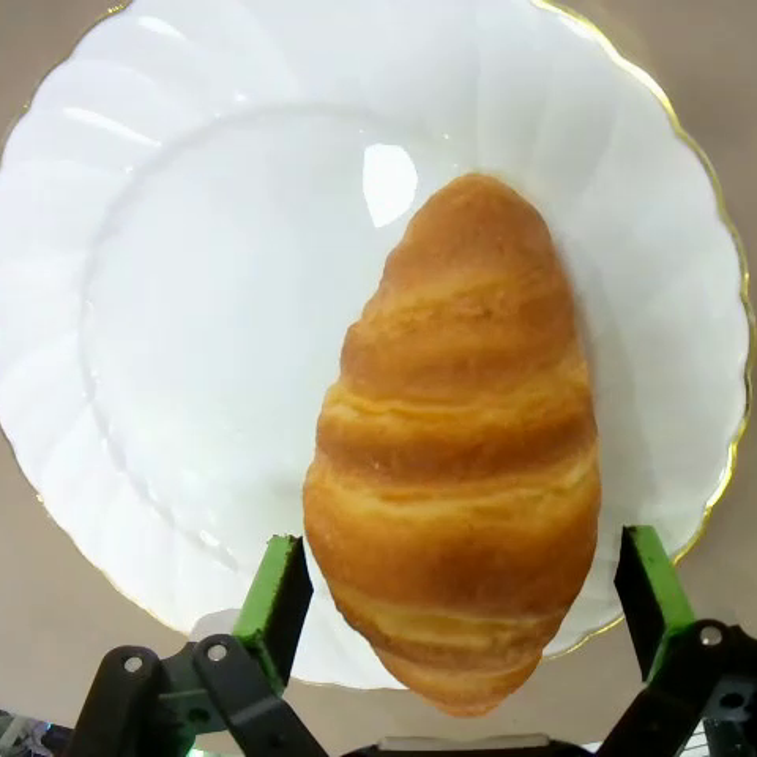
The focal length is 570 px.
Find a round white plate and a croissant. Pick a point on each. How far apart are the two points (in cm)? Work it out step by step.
Round white plate: pixel (208, 185), depth ~ 11.7 cm
Croissant: pixel (451, 492), depth ~ 10.5 cm
Offset in the image plane ~ 8.6 cm
Depth offset = 11.7 - 10.5 = 1.2 cm
Distance = sqrt(offset in the image plane**2 + depth offset**2) = sqrt(8.6**2 + 1.2**2) = 8.7 cm
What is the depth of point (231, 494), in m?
0.155
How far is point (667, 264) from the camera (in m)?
0.111
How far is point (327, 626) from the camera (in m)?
0.172
